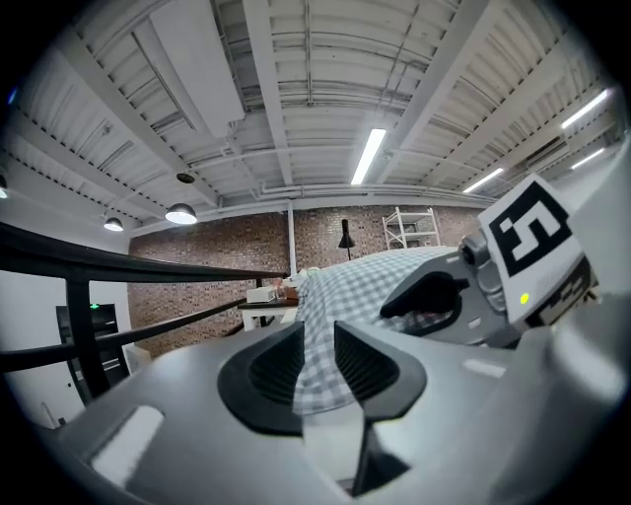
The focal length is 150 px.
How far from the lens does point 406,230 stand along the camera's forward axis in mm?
3314

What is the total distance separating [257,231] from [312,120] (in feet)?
7.857

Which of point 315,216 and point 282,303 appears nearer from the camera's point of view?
point 282,303

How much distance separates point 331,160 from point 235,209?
7.752ft

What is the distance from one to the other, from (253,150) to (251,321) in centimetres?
256.9

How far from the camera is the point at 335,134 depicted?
2.022 meters

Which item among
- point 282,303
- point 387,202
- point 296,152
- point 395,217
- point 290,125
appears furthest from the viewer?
point 387,202

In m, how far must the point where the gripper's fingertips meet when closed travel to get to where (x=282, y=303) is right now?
0.794

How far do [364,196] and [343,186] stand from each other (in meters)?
0.756

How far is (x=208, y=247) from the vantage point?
10.017 feet

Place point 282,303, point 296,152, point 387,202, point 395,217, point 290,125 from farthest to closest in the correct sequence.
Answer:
point 387,202 > point 395,217 > point 296,152 > point 290,125 > point 282,303

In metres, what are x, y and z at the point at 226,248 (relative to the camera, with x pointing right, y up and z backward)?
(-2.143, 0.012, -3.069)

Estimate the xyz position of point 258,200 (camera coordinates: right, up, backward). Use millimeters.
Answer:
(-1420, 1109, -3211)

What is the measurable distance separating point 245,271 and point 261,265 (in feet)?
6.746

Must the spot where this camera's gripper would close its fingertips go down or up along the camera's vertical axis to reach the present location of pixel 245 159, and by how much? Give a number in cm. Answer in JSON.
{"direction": "up", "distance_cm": 164.7}

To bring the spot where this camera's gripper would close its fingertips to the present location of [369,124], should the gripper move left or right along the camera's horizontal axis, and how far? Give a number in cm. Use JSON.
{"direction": "right", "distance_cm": 74.0}

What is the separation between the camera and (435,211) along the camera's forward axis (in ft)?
11.137

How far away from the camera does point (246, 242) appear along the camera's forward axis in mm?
3114

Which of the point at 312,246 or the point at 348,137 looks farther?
the point at 312,246

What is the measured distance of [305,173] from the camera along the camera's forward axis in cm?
292.5

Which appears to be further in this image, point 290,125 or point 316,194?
point 316,194

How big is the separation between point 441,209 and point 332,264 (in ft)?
11.268

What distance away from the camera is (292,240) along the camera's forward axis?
9.893 ft

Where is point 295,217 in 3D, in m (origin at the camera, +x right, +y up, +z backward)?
(-0.557, 0.697, -3.257)

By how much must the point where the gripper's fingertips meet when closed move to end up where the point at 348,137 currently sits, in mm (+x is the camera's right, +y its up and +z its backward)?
(454, 1874, -1978)

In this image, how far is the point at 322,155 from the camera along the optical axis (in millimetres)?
2472

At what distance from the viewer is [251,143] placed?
1.975 metres
